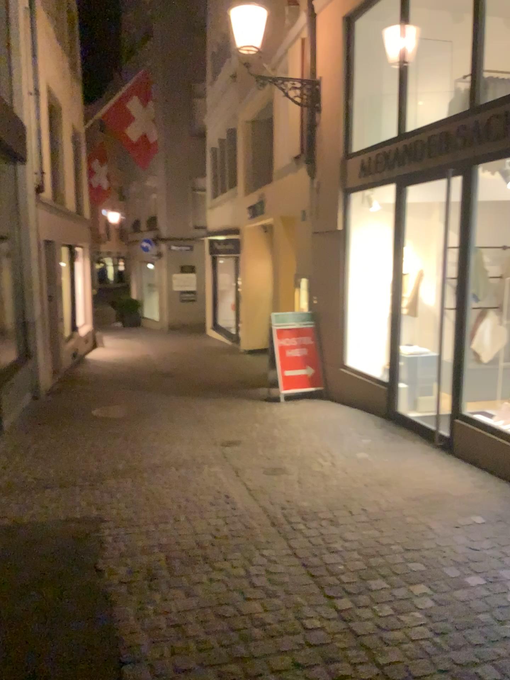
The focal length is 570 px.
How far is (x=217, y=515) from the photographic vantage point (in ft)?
12.4

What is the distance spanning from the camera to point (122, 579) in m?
2.96

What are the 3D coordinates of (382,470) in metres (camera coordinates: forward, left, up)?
(4.61, -1.04, -1.11)

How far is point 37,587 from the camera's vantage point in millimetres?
2896

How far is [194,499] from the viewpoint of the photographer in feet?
13.3

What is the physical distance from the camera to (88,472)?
4.59 meters

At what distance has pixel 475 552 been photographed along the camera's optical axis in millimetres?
3219

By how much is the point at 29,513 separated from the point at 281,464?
199 centimetres

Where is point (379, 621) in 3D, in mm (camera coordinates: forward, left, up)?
(2598, -573, -1315)

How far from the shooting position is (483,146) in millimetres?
4633

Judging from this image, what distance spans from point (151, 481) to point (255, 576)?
165cm

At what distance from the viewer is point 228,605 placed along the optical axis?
273 cm

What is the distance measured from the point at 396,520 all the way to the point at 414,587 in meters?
0.80

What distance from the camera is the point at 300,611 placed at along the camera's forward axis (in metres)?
2.69

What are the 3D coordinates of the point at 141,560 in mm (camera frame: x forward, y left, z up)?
(3164, 627, -1263)
